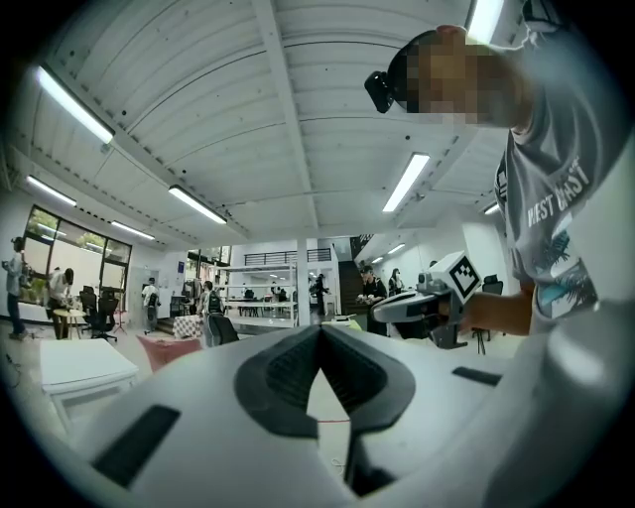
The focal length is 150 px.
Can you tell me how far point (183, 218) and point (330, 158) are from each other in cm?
315.8

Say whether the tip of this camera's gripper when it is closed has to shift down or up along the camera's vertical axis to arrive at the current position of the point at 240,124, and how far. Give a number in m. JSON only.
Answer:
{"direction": "up", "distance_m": 1.279}

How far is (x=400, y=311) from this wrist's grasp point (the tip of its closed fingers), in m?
0.109

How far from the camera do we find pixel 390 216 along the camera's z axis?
3185 mm

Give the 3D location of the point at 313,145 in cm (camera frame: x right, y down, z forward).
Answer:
(-6.0, -117.5, 140.0)

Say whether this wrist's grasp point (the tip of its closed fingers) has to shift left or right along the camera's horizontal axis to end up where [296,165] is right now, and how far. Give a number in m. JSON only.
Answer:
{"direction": "left", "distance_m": 0.286}

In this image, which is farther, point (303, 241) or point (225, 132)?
point (303, 241)

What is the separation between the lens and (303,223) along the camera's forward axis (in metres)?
3.391

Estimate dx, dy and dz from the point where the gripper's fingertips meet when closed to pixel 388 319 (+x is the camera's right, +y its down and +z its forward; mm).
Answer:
(81, 31, 61)

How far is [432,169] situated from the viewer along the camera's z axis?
167.4 cm

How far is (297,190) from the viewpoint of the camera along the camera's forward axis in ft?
7.129

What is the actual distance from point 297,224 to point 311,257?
1837mm

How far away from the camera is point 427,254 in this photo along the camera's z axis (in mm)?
3676

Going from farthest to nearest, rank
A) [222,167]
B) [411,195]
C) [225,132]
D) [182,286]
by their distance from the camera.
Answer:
1. [182,286]
2. [411,195]
3. [222,167]
4. [225,132]

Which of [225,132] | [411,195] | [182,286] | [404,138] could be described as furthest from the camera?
[182,286]

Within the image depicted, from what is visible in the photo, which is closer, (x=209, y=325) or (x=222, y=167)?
(x=222, y=167)

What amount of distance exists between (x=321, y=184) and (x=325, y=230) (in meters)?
1.496

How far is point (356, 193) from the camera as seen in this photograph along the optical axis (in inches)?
92.39

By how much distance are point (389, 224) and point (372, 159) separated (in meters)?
2.116

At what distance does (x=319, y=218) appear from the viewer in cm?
316.9

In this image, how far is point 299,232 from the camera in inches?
137.60

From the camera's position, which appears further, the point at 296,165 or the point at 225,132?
the point at 296,165

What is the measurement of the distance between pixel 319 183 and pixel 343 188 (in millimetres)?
388

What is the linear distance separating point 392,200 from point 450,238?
2.180 metres

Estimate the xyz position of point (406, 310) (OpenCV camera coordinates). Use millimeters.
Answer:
(107, 69, 162)

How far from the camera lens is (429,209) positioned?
275.7 centimetres

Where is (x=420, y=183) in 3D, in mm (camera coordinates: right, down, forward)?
(1636, -1150, 2002)
